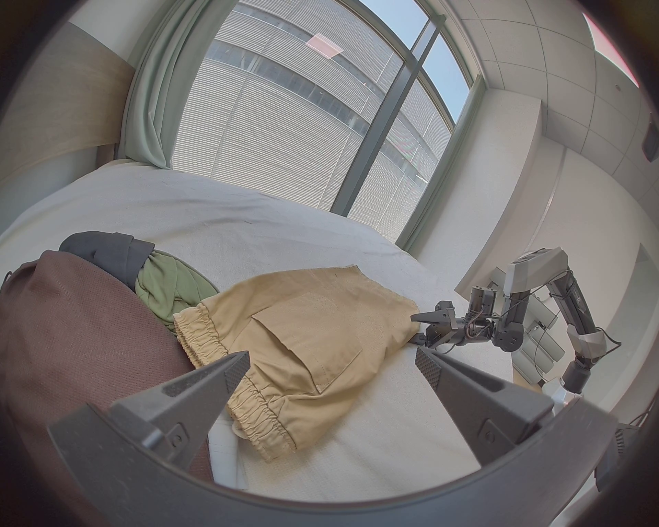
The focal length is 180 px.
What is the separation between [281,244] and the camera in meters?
0.48

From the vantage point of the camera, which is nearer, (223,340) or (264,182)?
(223,340)

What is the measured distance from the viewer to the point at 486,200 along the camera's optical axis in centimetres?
145.4

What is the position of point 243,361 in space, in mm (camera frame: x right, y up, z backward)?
(-46, -52, -82)

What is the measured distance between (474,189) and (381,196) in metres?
1.11

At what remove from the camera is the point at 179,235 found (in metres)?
0.30

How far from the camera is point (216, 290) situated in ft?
0.73

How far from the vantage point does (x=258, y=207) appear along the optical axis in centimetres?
70.1

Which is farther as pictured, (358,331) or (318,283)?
(318,283)

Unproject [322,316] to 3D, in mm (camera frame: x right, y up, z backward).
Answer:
(-10, -76, -248)

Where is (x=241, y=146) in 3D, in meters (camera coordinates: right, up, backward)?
(-0.541, 0.722, -0.901)

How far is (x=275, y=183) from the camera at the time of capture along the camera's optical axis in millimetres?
1181

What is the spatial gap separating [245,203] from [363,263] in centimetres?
52.4

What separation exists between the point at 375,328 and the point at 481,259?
89.05 inches

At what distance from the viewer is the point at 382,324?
0.30 m

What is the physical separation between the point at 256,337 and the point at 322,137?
141.4cm

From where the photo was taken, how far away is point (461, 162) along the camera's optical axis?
160.4 centimetres

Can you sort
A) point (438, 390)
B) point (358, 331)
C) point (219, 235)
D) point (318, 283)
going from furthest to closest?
point (219, 235) → point (318, 283) → point (358, 331) → point (438, 390)

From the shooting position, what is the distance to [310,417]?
0.413 feet

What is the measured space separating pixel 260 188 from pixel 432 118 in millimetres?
1985

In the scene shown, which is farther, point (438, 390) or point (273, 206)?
point (273, 206)

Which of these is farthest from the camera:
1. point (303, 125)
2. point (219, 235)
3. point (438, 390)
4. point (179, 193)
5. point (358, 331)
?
point (303, 125)

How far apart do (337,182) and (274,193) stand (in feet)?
1.84
